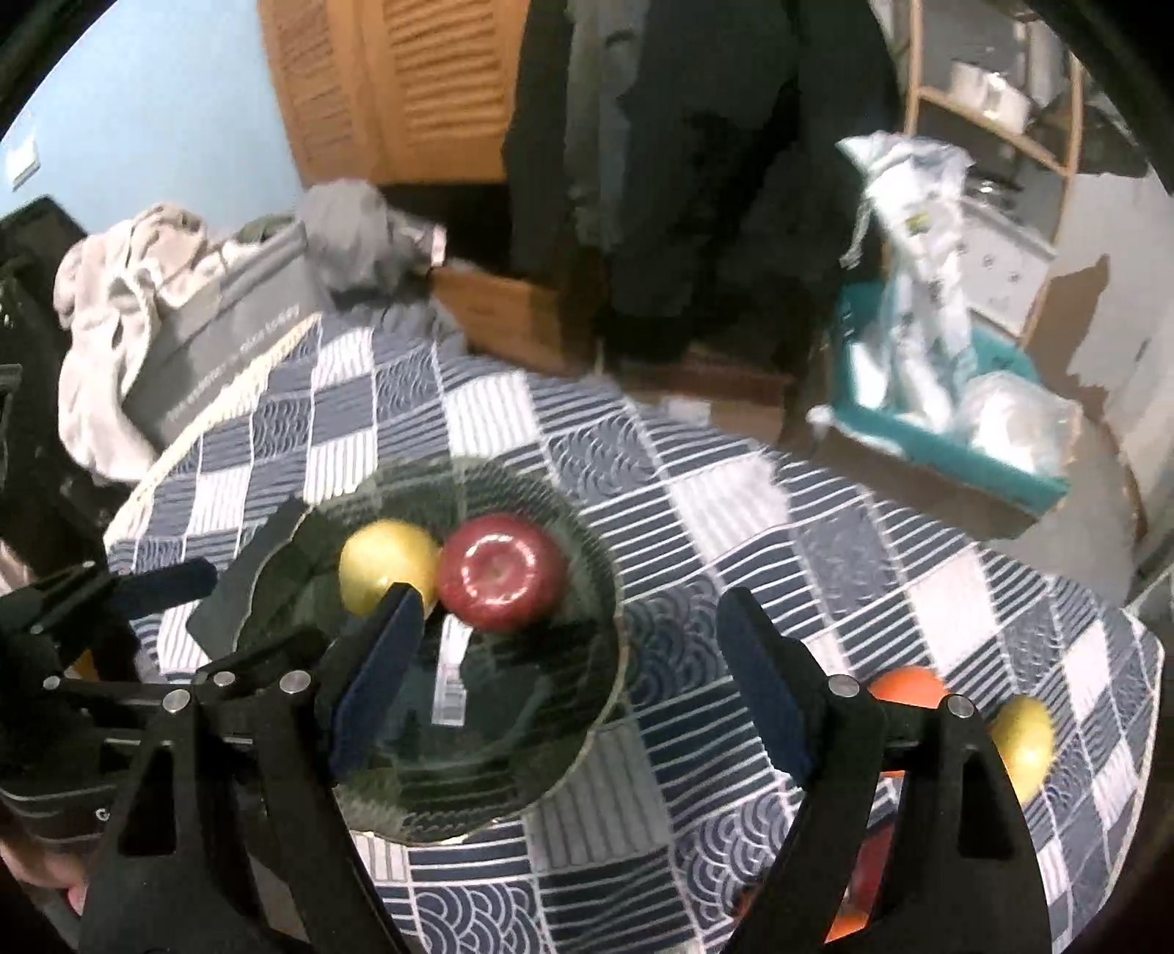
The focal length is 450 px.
Measure the width of the red apple at (x=503, y=573) from the image. Answer in cm.

I'd estimate 7.2 centimeters.

which is deeper the teal bin at (x=947, y=441) or the yellow-green fruit at (x=386, y=566)

The teal bin is more distant.

